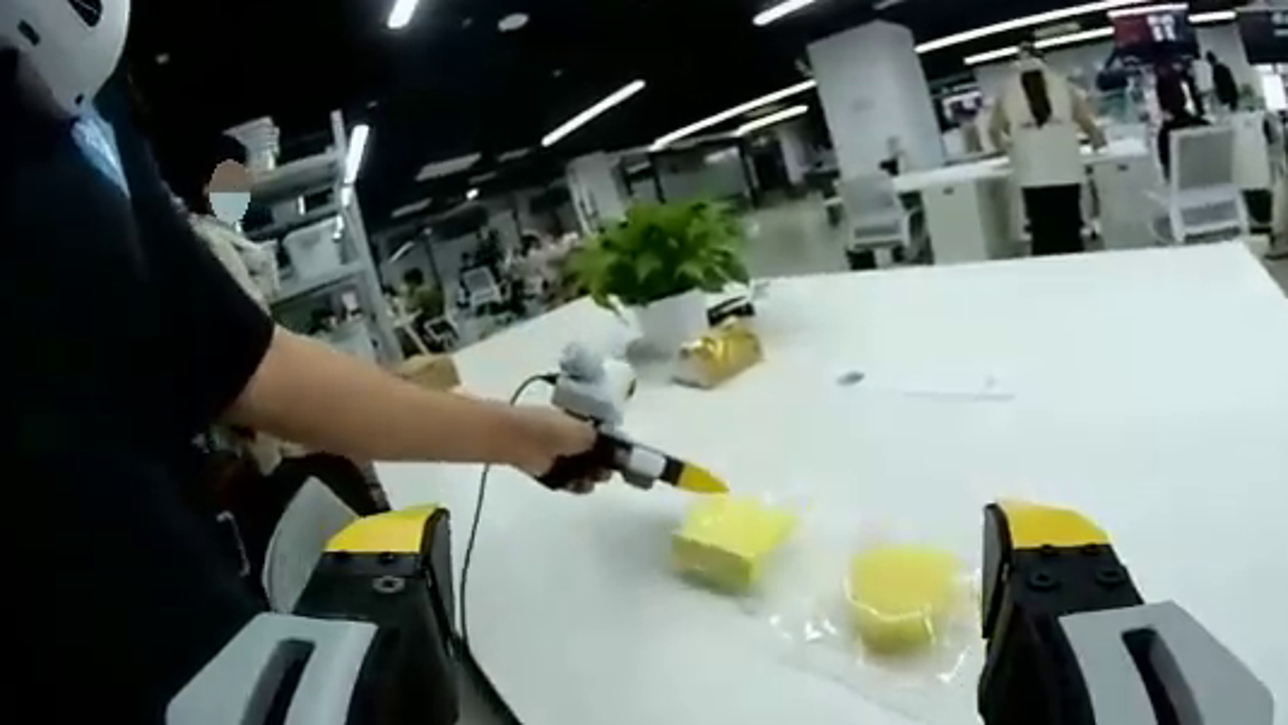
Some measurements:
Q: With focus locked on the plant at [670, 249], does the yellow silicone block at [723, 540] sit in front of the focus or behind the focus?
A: in front of the focus
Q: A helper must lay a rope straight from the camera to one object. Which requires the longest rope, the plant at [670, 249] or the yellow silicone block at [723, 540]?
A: the plant
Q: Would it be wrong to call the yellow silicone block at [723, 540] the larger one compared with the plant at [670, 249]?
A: yes
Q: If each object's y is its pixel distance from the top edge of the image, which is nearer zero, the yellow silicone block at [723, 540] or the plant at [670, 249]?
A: the plant
